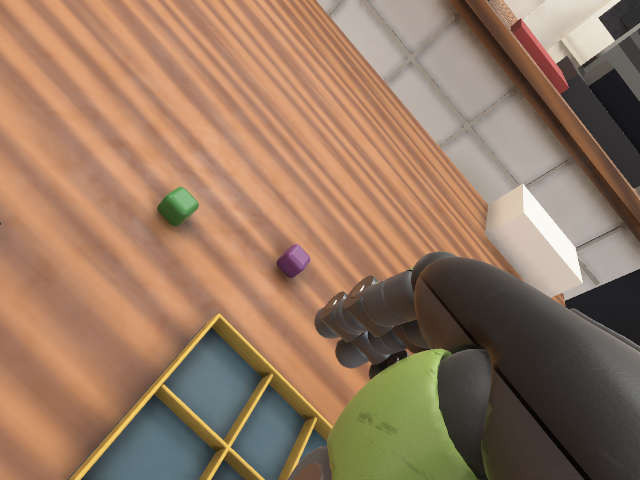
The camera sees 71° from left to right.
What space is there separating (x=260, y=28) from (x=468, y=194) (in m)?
0.57

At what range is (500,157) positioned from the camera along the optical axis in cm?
125.1

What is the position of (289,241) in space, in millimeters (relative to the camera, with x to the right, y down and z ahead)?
(-34, 2, 508)

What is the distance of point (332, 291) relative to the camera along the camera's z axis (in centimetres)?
51.4

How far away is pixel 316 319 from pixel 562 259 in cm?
87.3

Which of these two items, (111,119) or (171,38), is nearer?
(111,119)

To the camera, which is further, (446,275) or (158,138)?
(158,138)

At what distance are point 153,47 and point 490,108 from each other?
3.085ft

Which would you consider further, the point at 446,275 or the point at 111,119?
the point at 111,119

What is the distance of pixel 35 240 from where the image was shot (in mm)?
320

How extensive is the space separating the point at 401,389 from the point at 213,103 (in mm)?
517

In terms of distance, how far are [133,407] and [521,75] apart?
1.11 m

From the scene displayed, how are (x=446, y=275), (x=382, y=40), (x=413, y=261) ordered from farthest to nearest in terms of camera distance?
(x=382, y=40)
(x=413, y=261)
(x=446, y=275)

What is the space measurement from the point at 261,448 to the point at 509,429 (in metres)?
0.32

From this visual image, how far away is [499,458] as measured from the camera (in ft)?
0.23

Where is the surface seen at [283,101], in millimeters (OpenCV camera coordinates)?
(-54, -203, 661)

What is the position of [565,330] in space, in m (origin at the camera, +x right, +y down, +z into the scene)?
(0.043, 0.016, 0.079)

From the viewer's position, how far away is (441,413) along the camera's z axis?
0.08 m

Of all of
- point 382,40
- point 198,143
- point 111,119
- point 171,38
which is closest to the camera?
point 111,119

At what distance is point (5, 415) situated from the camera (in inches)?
10.18

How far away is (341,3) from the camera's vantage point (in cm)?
120.4

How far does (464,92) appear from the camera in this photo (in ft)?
3.95

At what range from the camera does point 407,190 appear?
798 millimetres
